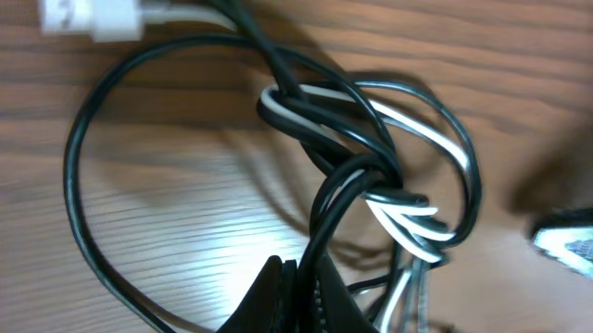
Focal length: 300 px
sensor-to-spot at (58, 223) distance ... 120 mm
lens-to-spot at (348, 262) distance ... 174 mm
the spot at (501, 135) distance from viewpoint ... 189 mm
